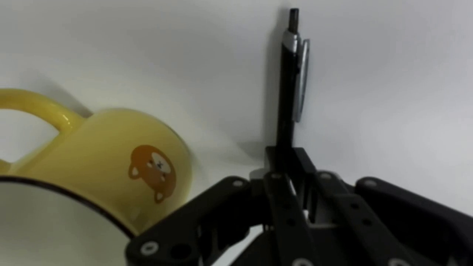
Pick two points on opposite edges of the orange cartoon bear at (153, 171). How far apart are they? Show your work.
Actual size ≈ 2.9 cm
Opposite edges: (132, 151), (173, 191)
Size in the image = √((173 - 132)² + (191 - 151)²) = 57 px
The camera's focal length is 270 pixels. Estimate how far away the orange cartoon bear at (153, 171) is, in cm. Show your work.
Distance = focal length · actual size / size in the image = 270 · 2.9 / 57 = 13.7 cm
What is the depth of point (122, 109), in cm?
17.3
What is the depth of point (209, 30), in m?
0.149
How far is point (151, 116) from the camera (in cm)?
17.4
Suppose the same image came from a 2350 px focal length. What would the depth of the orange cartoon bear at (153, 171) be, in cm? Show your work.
Distance = focal length · actual size / size in the image = 2350 · 2.9 / 57 = 119.6 cm
